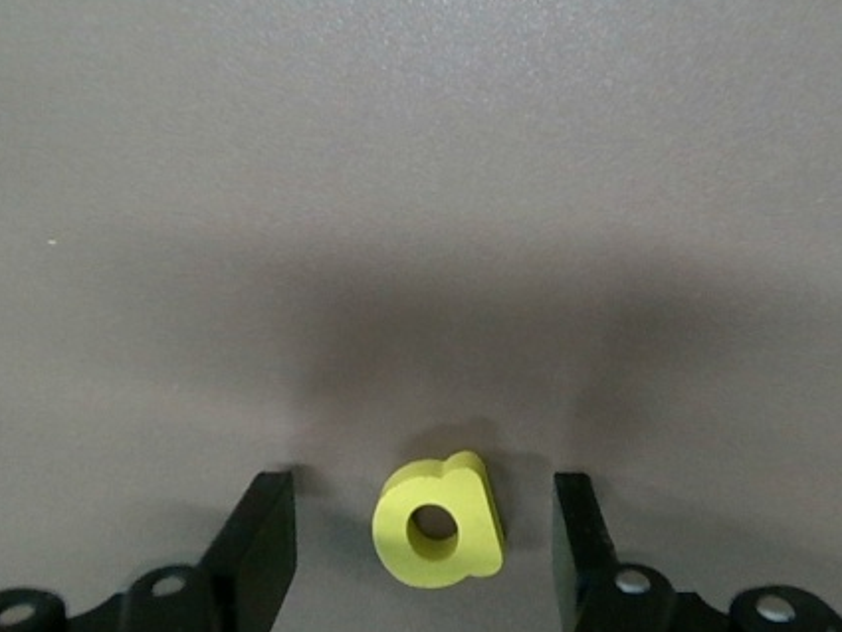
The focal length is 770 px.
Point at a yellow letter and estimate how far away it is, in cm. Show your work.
Position in the image: (452, 484)
Edge pixels: (420, 462), (449, 586)
Span in pixels = √((449 - 420)² + (586 - 462)²) = 127 px
True span ≈ 2.7 cm
Depth = focal length × true span / span in pixels = 770 × 2.7 / 127 = 16.4 cm
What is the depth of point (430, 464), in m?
0.159
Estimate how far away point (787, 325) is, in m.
0.155
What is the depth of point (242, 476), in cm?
16.2
